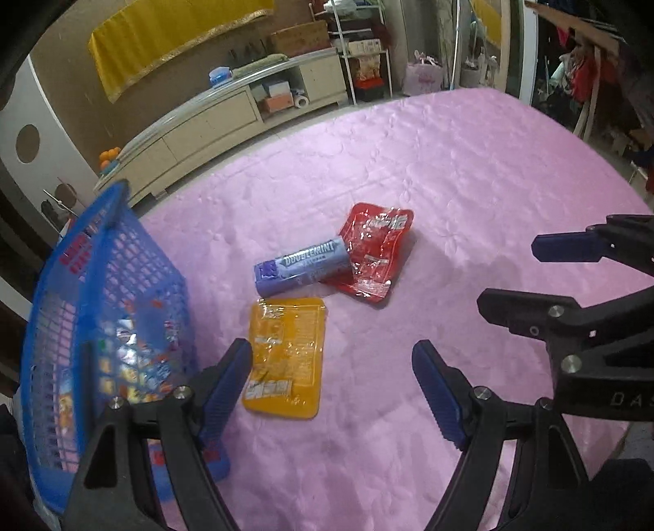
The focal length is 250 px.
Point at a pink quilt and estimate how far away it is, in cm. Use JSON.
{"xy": [469, 172], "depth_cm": 22.6}
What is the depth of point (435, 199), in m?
0.21
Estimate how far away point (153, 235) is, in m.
0.29
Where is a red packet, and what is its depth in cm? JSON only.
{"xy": [374, 253], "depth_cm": 19.0}
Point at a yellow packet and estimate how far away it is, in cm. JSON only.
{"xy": [288, 355], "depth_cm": 16.0}
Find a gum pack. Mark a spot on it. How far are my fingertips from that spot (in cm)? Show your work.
Where the fingertips would meet: at (330, 338), depth ≈ 13.1 cm
Gum pack: at (302, 266), depth ≈ 18.2 cm
Ahead = object depth − fingertip depth = 18.2 − 13.1 = 5.1 cm
Right of the fingertips ≈ -2.0 cm
Down from the fingertips ≈ -4.0 cm
Distance = √(ahead² + right² + down²) = √(5.1² + (-2.0)² + (-4.0)²) = 6.8 cm
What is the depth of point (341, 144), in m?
0.30
